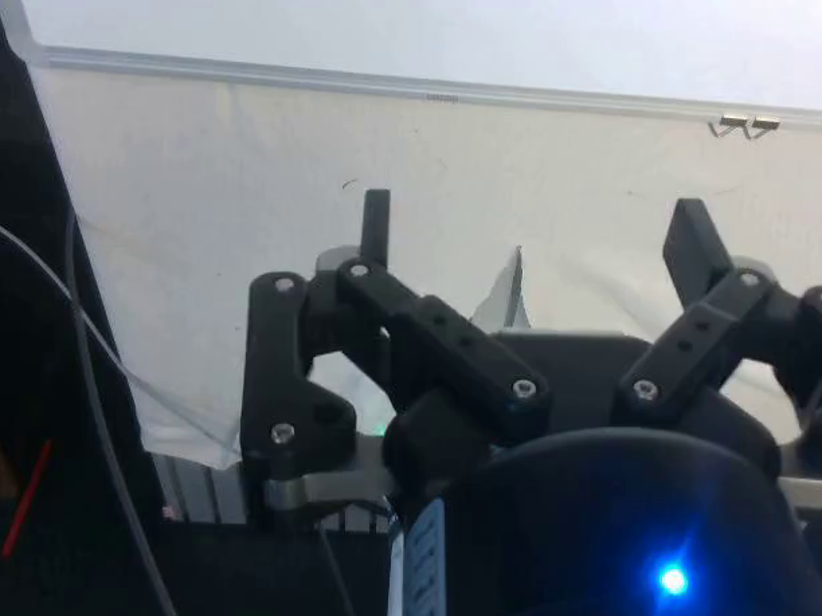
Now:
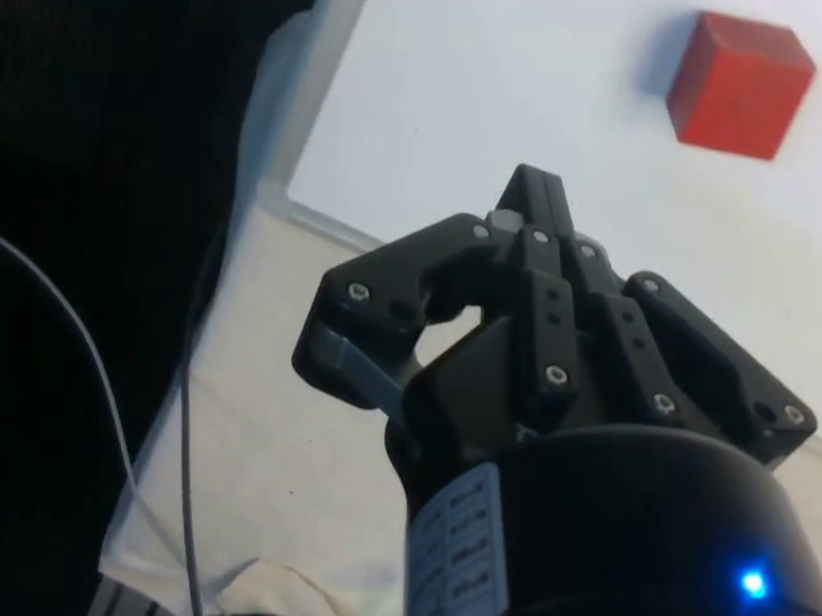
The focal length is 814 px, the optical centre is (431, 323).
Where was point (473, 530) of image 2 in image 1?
on the gripper
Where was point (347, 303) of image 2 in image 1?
moved
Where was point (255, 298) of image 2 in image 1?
[84, 161]
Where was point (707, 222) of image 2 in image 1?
out of view
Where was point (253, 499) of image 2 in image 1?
[210, 347]
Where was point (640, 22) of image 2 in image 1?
out of view
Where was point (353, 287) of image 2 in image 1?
moved
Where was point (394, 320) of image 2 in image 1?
moved
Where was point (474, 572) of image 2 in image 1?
on the gripper
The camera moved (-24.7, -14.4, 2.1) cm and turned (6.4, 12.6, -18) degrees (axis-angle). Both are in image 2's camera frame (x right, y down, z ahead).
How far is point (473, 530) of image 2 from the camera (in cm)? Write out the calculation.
Match in image 1: it moves with the camera, so can't triangulate
Depth by eye ≈ 11.2 cm
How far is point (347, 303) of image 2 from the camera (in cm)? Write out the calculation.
Match in image 1: it moved, so can't triangulate
Depth by eye ≈ 15.1 cm
